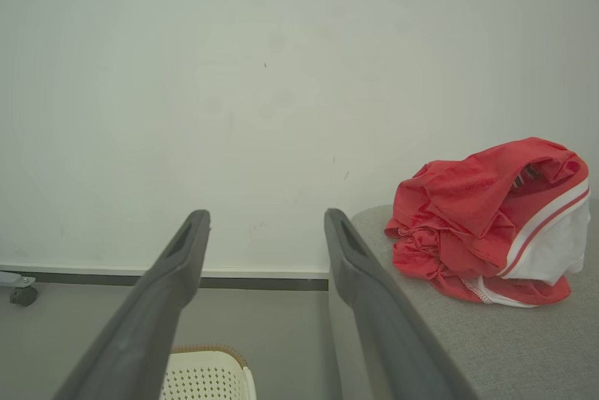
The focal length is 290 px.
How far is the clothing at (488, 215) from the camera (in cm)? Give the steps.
Real size ~ 16.3 cm
Edges: (477, 301), (498, 145)
Size in the image = sqrt((498 - 477)**2 + (301 - 145)**2) = 157 px
Depth = focal length * real size / size in the image = 290 * 16.3 / 157 = 30.1 cm
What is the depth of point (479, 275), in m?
0.299
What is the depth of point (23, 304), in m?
0.791
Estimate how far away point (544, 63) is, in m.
0.541
